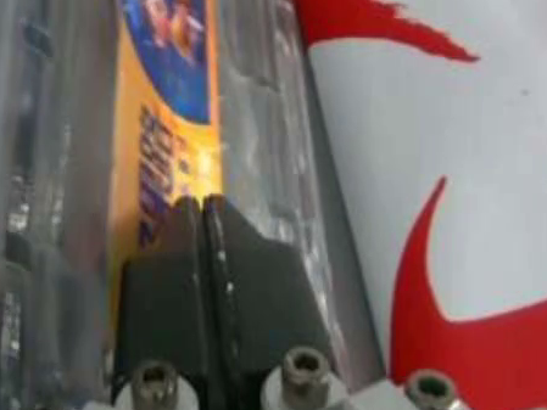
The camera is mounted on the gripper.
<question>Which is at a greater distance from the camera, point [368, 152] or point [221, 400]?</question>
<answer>point [368, 152]</answer>
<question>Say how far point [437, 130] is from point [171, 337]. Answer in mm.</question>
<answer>240</answer>
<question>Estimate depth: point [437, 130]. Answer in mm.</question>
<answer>319</answer>
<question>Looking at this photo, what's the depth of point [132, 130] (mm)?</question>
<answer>144</answer>
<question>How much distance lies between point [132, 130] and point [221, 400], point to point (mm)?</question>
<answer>63</answer>
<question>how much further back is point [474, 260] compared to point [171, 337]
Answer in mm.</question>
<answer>195</answer>
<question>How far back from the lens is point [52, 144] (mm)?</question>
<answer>146</answer>
